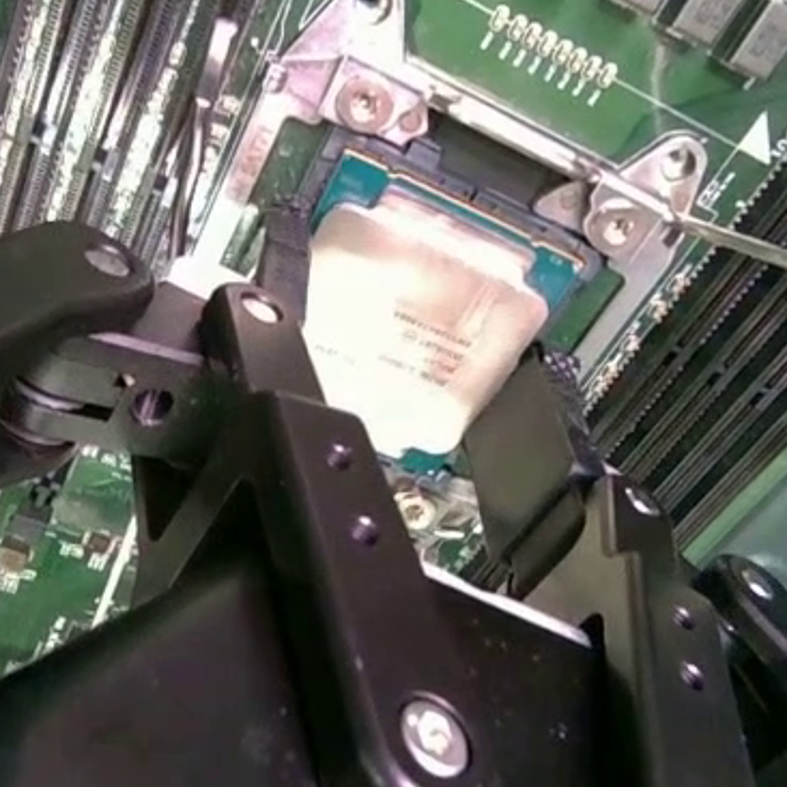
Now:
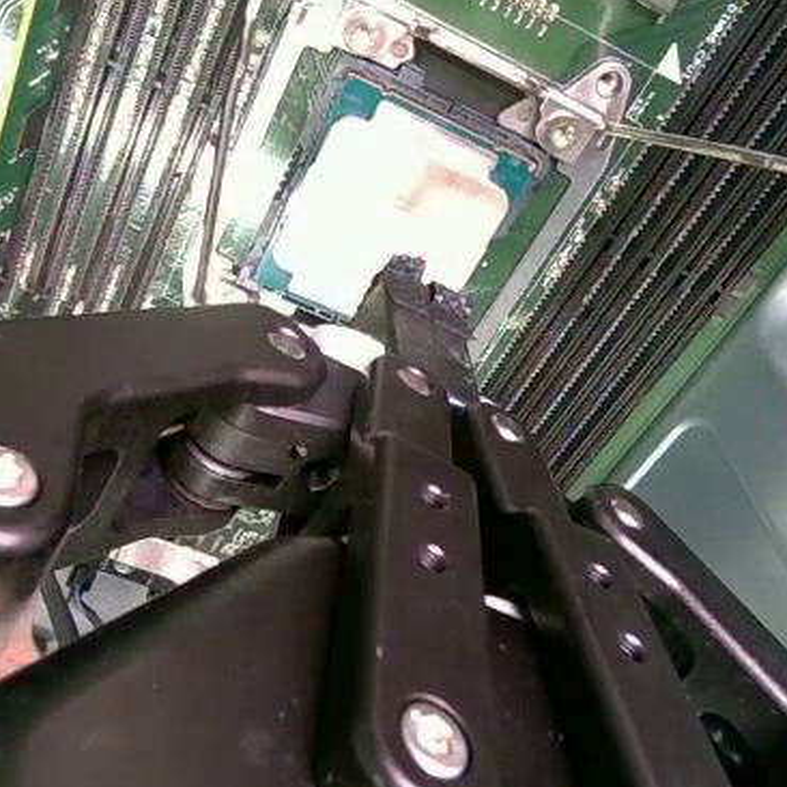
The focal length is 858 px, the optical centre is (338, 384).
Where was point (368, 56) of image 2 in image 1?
[369, 132]
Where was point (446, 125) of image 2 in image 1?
[469, 215]
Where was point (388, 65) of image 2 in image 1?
[394, 141]
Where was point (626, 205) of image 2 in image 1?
[695, 312]
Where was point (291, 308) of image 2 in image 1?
hidden
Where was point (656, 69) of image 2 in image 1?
[739, 146]
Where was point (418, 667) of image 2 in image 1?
on the gripper
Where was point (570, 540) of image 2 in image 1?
on the gripper
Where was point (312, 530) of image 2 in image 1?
on the gripper
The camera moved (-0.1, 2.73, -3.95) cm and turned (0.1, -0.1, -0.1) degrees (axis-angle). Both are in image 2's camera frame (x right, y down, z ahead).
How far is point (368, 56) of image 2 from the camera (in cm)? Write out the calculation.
Same point in image 1: (369, 132)
Lens distortion: small
Corrected for the turn = (369, 132) rotated by (-0.1, 0.1, 0.1) degrees = (371, 134)
Shift in y = 134 - 56 = 78 px
Pixels from centre = 134 - 384 = -250 px
Depth = (focal length · move down - pixels from centre · move ahead) / shift = (858 · 2.73 - (-250) · (-3.95)) / 78 = (2342.34 - 987.5) / 78 = 1354.84 / 78 = 17.4 cm
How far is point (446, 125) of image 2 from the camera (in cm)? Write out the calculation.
Same point in image 1: (469, 215)
Lens distortion: small
Corrected for the turn = (469, 215) rotated by (-0.1, 0.1, 0.1) degrees = (471, 217)
Shift in y = 217 - 125 = 92 px
Pixels from centre = 217 - 384 = -167 px
Depth = (focal length · move down - pixels from centre · move ahead) / shift = (858 · 2.73 - (-167) · (-3.95)) / 92 = (2342.34 - 659.65) / 92 = 1682.69 / 92 = 18.3 cm
